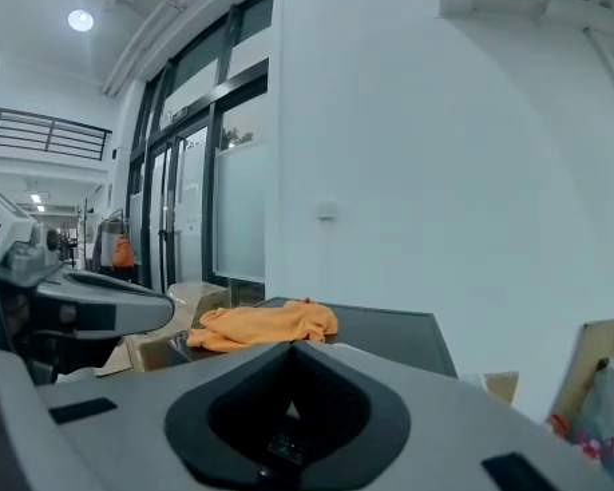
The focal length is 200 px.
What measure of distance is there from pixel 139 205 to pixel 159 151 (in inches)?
38.39

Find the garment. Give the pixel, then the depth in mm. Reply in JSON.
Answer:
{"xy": [262, 324], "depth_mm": 457}

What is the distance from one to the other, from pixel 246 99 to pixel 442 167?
6.134ft

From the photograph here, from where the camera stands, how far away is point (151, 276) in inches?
99.14

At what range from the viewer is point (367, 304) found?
3.109ft

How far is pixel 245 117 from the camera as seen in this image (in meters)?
1.719

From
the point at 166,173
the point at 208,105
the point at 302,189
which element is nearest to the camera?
the point at 302,189

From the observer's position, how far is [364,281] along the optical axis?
3.127 feet

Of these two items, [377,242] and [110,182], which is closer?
[377,242]

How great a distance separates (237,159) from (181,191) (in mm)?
946

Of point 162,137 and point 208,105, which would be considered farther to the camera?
point 162,137

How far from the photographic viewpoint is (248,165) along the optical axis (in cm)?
166.7

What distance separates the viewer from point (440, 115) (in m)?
0.751

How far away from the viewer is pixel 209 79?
6.456 ft

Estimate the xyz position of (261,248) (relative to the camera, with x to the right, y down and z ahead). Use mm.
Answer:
(-368, 22, 1610)

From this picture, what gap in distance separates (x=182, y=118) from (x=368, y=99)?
230.9 cm

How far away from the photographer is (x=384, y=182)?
0.895 metres

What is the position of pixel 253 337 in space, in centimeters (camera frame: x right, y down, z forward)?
(-11.5, 20.3, 41.1)
